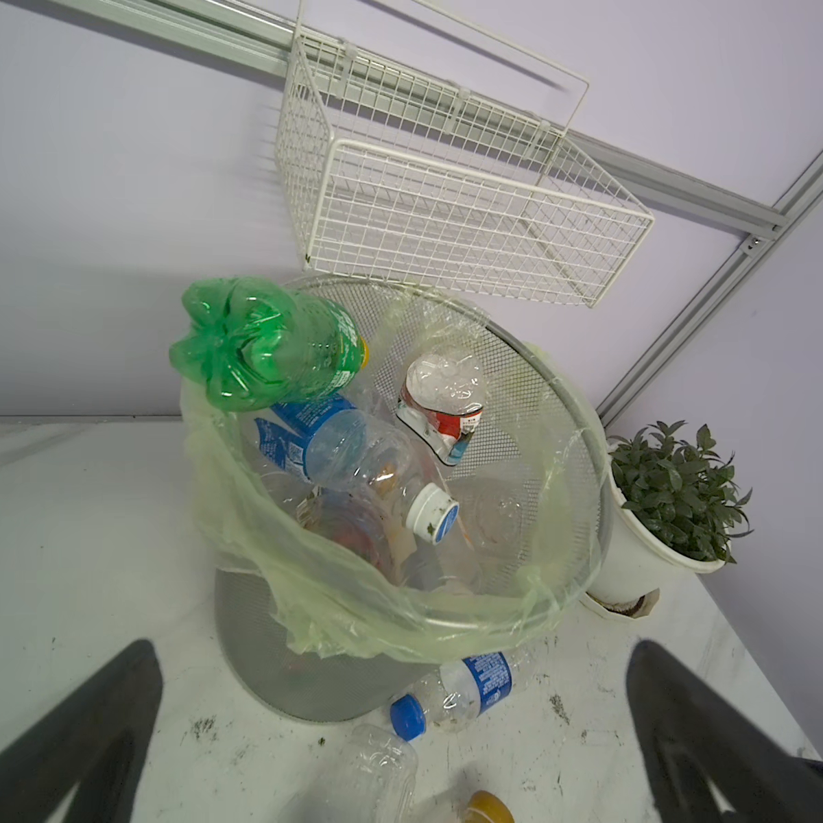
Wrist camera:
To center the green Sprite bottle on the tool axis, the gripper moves 5.5 cm left and 1.6 cm up.
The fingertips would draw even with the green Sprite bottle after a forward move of 13.7 cm.
